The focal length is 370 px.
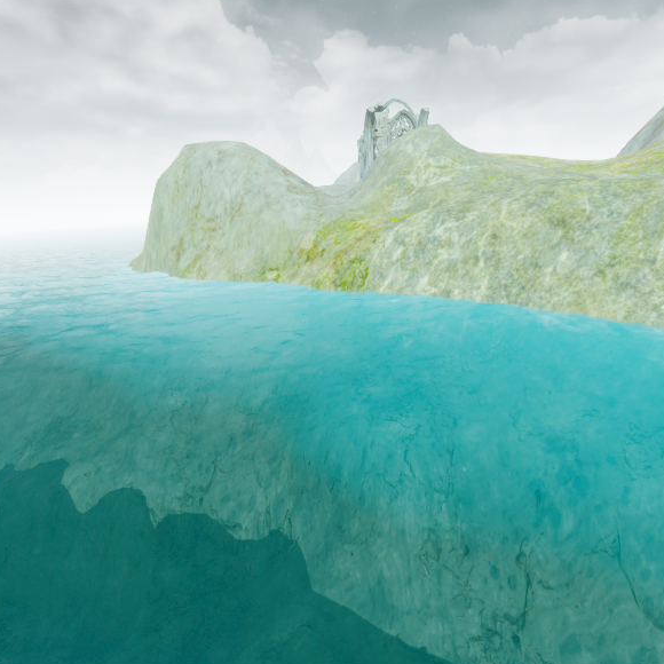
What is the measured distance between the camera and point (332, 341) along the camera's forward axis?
15.3 m

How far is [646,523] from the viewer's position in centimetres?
744

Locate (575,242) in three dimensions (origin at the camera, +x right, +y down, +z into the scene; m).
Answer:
(8.19, -3.02, 12.16)

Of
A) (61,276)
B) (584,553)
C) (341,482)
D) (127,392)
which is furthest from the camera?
(61,276)

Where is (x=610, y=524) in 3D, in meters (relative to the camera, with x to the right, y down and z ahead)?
(6.09, 4.21, 7.72)

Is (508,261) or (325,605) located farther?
(508,261)

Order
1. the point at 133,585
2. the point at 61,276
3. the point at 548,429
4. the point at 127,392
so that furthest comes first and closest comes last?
the point at 61,276, the point at 127,392, the point at 133,585, the point at 548,429

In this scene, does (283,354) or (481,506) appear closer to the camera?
(481,506)

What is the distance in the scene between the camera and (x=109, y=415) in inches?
693

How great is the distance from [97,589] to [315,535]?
866cm

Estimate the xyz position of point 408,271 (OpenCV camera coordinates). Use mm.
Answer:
(3221, -2519, 15379)

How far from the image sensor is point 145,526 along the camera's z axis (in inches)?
532

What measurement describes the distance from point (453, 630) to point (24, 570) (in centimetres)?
1503

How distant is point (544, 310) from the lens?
38.4ft

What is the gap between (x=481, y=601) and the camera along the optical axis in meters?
8.36

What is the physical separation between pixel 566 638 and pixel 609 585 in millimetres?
1526

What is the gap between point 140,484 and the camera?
14.0 meters

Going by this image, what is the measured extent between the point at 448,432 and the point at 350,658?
5.81 m

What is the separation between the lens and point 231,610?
11556mm

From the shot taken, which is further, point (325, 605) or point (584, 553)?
point (325, 605)

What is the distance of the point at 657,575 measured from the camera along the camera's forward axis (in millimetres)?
7148

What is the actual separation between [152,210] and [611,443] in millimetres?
28792

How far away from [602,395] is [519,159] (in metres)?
21.2
